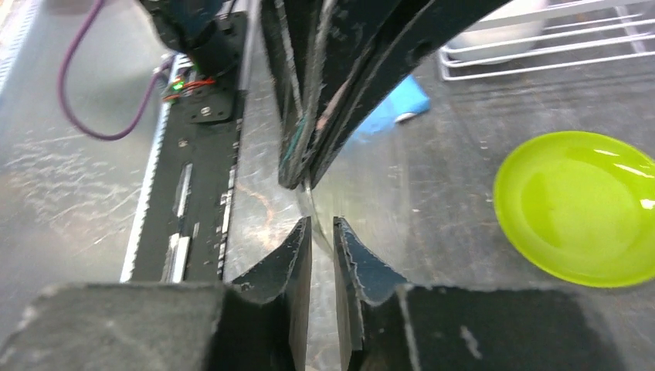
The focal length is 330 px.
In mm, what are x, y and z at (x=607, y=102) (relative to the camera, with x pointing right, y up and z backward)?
(301, 90, -353)

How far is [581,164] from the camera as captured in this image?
329 millimetres

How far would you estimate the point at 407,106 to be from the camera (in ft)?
1.27

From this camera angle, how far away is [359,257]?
9.6cm

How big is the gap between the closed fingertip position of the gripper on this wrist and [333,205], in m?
0.23

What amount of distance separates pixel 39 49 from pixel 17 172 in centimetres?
26.5

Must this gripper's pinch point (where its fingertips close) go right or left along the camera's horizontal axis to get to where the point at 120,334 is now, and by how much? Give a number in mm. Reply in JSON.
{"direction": "left", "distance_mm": 18}

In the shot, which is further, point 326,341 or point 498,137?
point 498,137

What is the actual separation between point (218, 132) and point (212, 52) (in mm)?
104

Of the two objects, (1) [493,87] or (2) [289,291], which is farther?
(1) [493,87]

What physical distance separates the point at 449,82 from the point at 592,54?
159 mm

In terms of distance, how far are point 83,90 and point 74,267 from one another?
0.30 m

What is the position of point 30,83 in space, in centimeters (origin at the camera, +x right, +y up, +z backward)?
(-51.1, 17.9, -57.3)

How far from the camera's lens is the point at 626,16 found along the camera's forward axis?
0.38 metres

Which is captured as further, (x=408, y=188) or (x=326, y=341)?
(x=408, y=188)

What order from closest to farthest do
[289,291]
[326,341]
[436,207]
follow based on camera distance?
[289,291] → [326,341] → [436,207]

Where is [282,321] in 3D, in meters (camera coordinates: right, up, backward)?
(-0.008, -0.024, -0.059)

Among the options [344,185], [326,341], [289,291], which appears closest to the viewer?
[289,291]

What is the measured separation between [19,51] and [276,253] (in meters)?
0.80

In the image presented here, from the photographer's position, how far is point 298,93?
12.9 centimetres

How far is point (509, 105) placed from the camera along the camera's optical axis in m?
0.38

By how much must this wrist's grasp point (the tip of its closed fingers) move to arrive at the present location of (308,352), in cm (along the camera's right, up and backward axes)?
(-1.5, -14.3, -17.3)

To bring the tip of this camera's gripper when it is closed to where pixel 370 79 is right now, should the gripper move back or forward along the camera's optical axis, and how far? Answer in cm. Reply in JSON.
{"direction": "back", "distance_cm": 3.5}

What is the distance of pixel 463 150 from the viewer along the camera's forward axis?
0.37 m

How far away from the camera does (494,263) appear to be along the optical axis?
0.32 meters

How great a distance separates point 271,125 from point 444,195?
230 mm

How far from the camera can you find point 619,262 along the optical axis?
0.946ft
